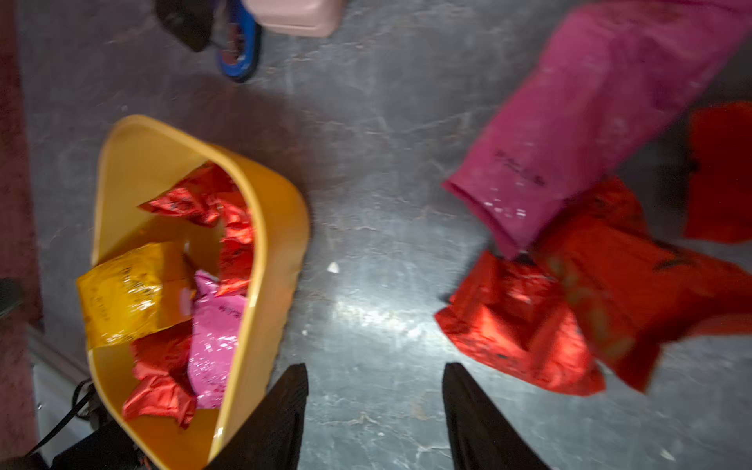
Report the horizontal and vertical correction that brings the gripper in line with the pink packet @ <633, 56>.
[A] 10.5 cm to the left, 10.0 cm down [B] 10.5 cm to the right, 10.0 cm down [C] 10.5 cm to the left, 10.0 cm up [D] 10.5 cm to the right, 10.0 cm up
Answer:
D
What is the forward (approach-axis) distance from the jaw tips to the pink packet @ <633, 56>?
[A] 6.3 cm [B] 12.4 cm [C] 24.5 cm [D] 3.2 cm
Answer:
A
Which side would I find the shallow mustard-yellow plastic storage box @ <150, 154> on relative to my fingers, left or right?
[A] left [B] right
Answer:
A
What's the left-right separation from the fingertips to the orange-yellow packet @ <134, 292>?
[A] 16.9 cm to the left [B] 16.9 cm to the right
Answer:
A
